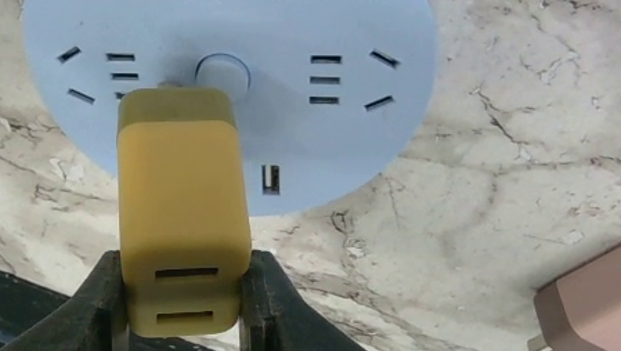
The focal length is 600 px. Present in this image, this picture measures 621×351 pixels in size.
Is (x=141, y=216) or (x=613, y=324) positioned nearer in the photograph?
(x=141, y=216)

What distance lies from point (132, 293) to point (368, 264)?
0.151 metres

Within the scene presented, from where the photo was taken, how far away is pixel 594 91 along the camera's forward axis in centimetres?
19.3

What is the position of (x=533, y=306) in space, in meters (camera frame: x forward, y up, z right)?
(0.270, -0.056, 0.093)

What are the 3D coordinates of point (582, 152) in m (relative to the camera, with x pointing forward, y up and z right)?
(0.209, 0.007, 0.087)

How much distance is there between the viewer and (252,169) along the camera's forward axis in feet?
0.589

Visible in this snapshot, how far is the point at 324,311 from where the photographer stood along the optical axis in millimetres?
281

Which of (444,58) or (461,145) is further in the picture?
(461,145)

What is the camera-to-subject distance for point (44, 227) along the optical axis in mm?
248

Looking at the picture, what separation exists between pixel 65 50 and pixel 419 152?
12.0 cm

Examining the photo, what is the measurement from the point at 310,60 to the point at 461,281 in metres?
0.144

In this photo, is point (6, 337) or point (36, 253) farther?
point (6, 337)

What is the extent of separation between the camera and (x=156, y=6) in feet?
0.467

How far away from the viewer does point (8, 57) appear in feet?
0.614

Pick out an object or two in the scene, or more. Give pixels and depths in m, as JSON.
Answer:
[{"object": "round blue socket", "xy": [224, 24], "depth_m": 0.146}, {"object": "yellow plug", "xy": [180, 205], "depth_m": 0.117}]

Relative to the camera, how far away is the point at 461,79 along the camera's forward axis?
0.190 metres

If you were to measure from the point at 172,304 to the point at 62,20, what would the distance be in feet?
0.257

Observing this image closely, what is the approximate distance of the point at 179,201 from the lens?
4.64 inches
